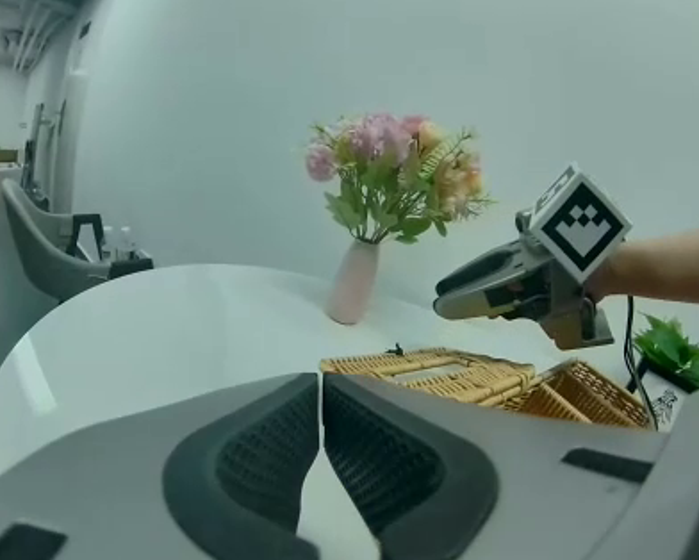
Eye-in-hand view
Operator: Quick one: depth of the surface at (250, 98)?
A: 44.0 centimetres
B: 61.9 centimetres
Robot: B
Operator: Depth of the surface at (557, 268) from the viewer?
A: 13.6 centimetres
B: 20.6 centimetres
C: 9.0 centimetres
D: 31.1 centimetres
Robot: B
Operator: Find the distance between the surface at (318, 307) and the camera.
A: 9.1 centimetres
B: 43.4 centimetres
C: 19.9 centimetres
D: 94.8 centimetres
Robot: B
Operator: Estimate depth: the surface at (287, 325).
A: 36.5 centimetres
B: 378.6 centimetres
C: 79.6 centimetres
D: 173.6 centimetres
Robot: A
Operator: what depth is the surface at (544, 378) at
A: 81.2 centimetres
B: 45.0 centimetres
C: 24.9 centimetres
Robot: C
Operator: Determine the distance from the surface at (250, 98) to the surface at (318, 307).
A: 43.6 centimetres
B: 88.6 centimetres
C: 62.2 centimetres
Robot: C
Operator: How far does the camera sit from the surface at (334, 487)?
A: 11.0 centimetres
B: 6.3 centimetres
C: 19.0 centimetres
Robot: C
